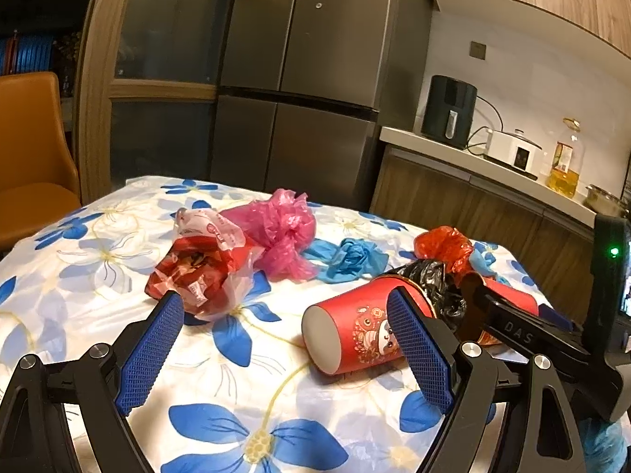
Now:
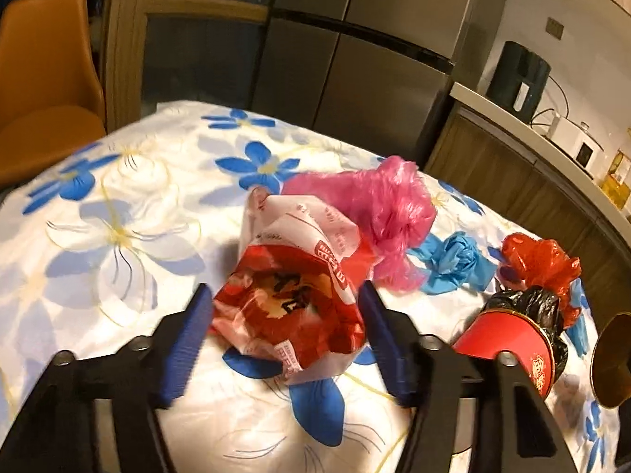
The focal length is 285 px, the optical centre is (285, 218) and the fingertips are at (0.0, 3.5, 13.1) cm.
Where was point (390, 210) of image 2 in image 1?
[277, 223]
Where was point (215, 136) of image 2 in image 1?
[170, 198]
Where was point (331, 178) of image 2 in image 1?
[237, 209]
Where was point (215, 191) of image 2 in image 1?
[169, 232]
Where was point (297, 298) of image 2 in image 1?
[202, 262]
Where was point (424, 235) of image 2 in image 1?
[308, 237]
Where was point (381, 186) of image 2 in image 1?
[268, 208]
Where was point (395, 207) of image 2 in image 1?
[280, 220]
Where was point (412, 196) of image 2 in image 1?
[295, 212]
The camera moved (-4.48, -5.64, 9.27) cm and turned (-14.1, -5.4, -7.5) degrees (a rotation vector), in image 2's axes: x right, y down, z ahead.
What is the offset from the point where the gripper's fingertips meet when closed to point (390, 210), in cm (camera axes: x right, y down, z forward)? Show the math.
Same point in image 1: (277, 223)
Lens distortion: small
Without the rotation = (277, 223) rotated by (14.1, 5.4, 7.5) degrees = (308, 152)
Shift in x = 308 − 390 = -82 px
Pixels from centre = 308 − 285 = 23 px
Depth = (focal length × move right − pixels from centre × move ahead) / shift = (285 × (-4.48) − 23 × 9.27) / (-82) = (-1276.8 − 213.21) / (-82) = -1490.01 / (-82) = 18.2 cm
Right of the camera ≈ 7.0 cm
Down from the camera ≈ -0.5 cm
Offset = (right, down, depth) − fingertips = (7.0, -0.5, 18.2) − (0.0, 3.5, 13.1) = (7.0, -4.0, 5.1) cm
If I closed now, would that point be between the fingertips? no
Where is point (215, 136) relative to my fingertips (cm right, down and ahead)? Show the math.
Same point in image 1: (170, 198)
Lens distortion: too large to triangulate
Depth by eye ≈ 31.0 cm
Right of the camera ≈ -8.1 cm
Down from the camera ≈ -9.4 cm
Offset = (right, down, depth) − fingertips = (-8.1, -9.4, 31.0) − (0.0, 3.5, 13.1) = (-8.1, -12.9, 17.9) cm
If I closed now, would that point be between the fingertips? no
